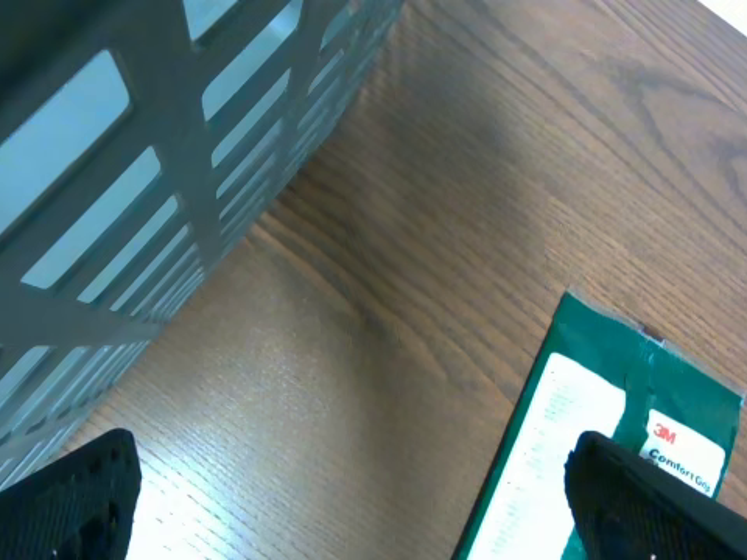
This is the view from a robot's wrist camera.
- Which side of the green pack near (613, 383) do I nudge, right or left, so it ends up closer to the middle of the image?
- right
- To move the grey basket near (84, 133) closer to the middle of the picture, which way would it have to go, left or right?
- right
